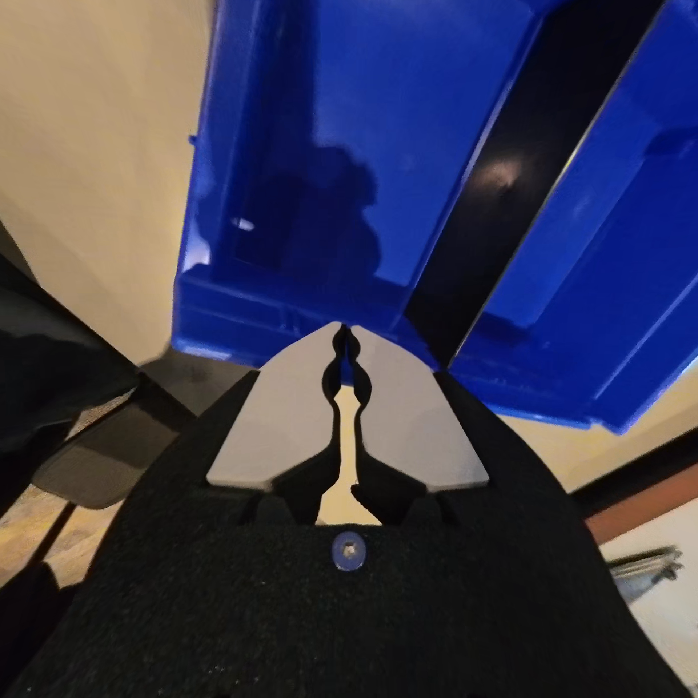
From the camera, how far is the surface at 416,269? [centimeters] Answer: Around 21.9 cm.
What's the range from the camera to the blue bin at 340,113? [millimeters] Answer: Around 167 mm.
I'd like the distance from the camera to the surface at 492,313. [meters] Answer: Around 0.254 m.
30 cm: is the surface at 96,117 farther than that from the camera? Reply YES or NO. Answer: NO.
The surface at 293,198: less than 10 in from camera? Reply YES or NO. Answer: YES.
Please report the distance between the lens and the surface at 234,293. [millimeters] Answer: Around 145 mm.
